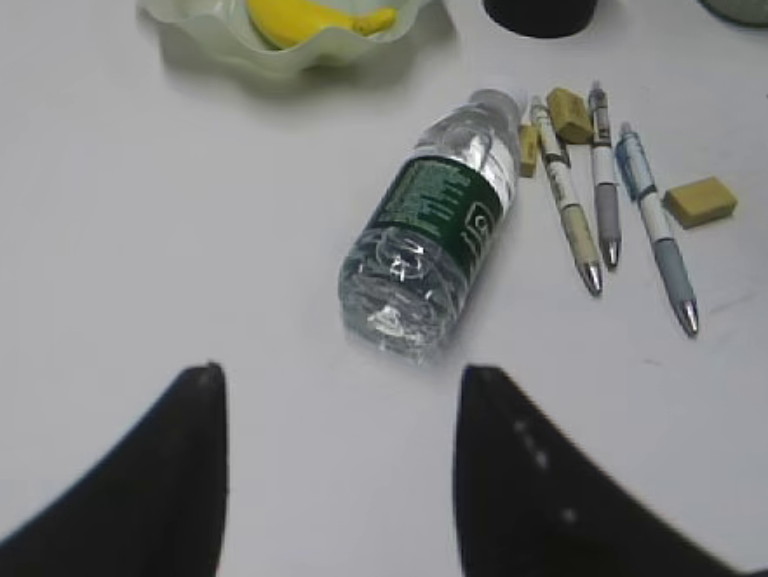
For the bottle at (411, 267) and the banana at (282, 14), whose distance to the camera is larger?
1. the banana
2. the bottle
1.
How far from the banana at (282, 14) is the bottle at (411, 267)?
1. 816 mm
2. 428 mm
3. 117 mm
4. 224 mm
4.
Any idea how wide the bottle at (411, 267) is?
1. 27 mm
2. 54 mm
2.
